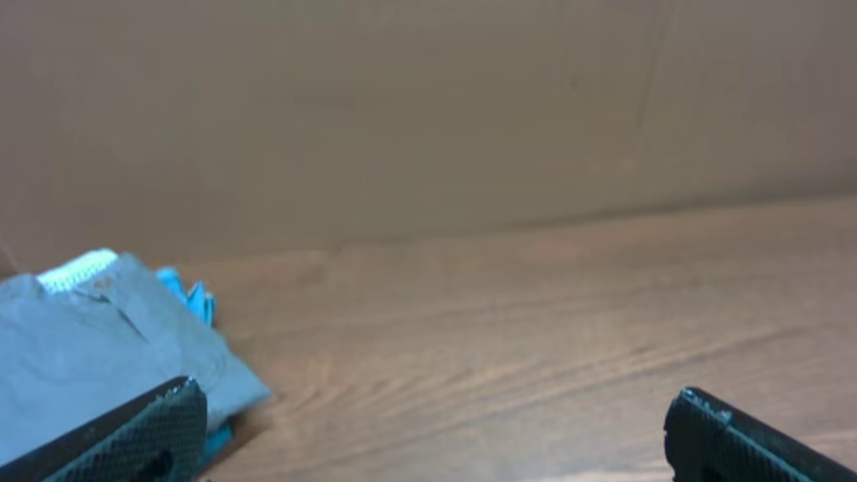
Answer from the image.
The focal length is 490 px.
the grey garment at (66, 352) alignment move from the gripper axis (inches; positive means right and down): [-11.5, 7.0]
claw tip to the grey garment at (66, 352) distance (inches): 16.1
